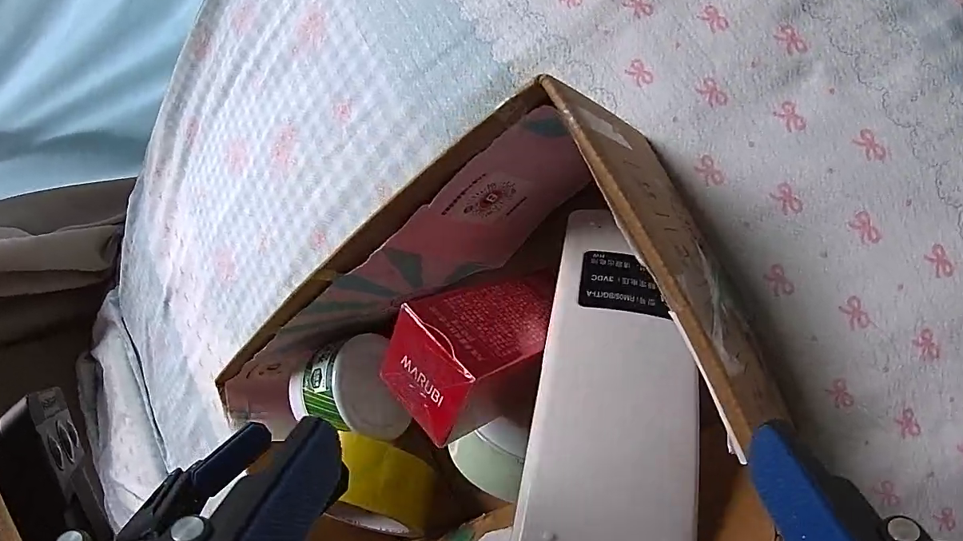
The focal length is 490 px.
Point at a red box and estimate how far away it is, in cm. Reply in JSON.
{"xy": [462, 357], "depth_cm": 16.9}
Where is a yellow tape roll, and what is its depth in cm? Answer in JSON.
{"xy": [391, 483], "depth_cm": 26.0}
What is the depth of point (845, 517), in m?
0.07
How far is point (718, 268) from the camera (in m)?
0.20
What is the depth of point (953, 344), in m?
0.16
